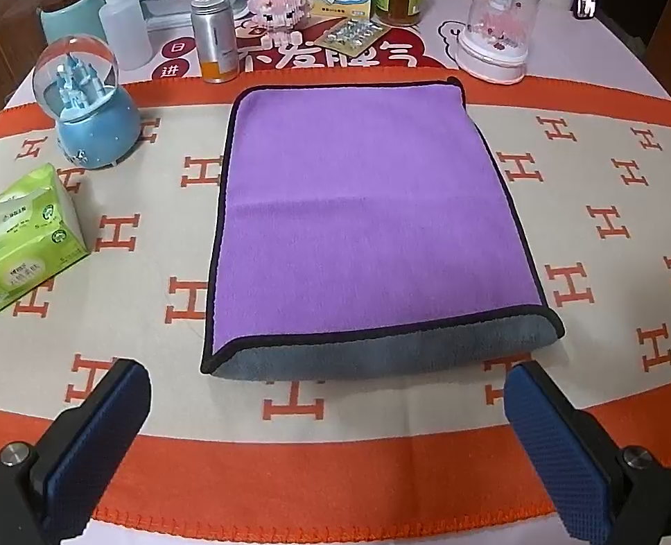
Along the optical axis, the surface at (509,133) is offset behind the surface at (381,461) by 17.4cm.
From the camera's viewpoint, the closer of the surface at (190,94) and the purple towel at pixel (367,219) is the purple towel at pixel (367,219).
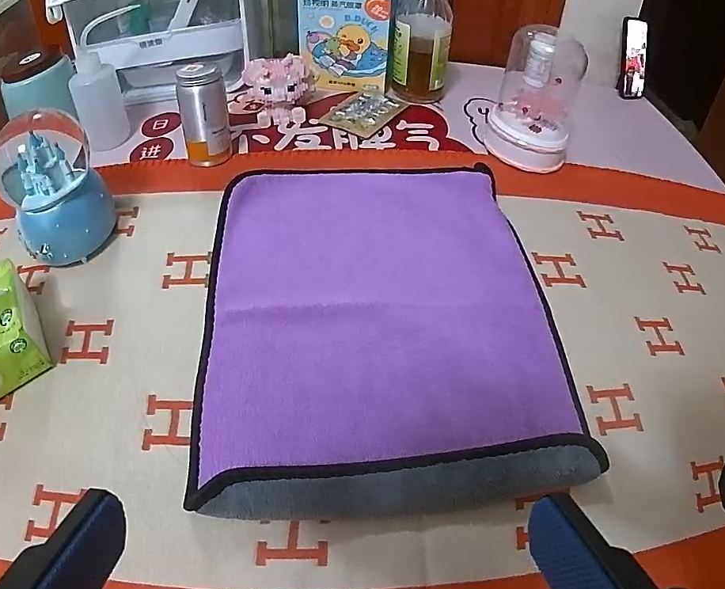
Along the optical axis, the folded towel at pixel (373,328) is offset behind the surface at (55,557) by 31.5cm.
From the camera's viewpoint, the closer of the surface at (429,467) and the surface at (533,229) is the surface at (429,467).
